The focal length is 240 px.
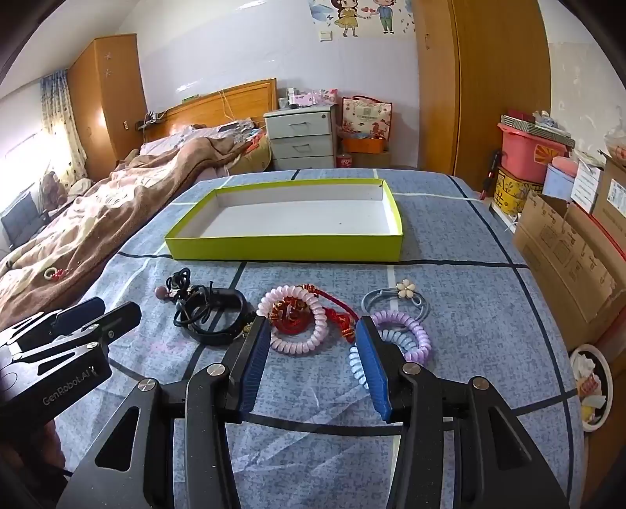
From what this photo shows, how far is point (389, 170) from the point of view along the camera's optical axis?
1.417 ft

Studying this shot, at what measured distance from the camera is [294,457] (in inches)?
4.29

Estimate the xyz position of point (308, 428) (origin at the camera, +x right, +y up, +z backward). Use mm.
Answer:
(-2, -103, -125)

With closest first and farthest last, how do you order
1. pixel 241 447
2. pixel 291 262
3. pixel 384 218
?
pixel 241 447 < pixel 291 262 < pixel 384 218

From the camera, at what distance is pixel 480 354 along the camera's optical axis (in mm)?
144

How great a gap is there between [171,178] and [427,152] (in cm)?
144.7

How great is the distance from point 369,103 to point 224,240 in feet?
5.191

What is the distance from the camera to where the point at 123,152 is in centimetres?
156.1

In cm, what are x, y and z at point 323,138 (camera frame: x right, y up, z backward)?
(6.9, 72.3, -126.6)

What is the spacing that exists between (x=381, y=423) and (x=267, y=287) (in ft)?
0.504

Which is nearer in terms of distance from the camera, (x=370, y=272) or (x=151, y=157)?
(x=370, y=272)

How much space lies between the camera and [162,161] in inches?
47.45

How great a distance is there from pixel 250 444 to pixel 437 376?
134 millimetres

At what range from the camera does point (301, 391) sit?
14.7cm

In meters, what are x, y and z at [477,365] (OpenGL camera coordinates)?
(0.125, -0.077, -0.138)

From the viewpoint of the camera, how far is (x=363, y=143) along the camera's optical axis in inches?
57.49

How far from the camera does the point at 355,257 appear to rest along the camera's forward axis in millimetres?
237

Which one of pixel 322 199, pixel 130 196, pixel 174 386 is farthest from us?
pixel 130 196

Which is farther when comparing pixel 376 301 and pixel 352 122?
pixel 352 122

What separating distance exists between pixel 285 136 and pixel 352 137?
1.562ft

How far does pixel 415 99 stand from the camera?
1331mm

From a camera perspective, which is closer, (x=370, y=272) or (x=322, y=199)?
(x=370, y=272)

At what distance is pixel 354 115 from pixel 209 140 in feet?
3.133
